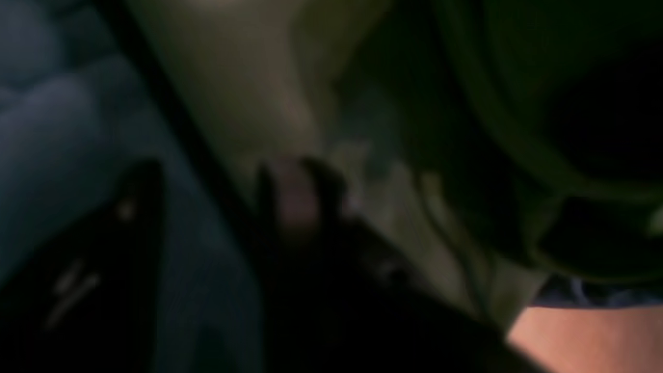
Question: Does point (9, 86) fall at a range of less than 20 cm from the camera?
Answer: Yes.

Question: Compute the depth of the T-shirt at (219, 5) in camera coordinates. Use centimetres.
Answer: 13.9 cm.

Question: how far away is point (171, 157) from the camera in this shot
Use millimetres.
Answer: 138 mm.

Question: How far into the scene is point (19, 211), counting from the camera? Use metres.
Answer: 0.112 m.

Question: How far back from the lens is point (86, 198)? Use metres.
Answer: 0.122 m.

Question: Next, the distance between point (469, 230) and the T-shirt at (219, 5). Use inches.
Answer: 4.3 in.

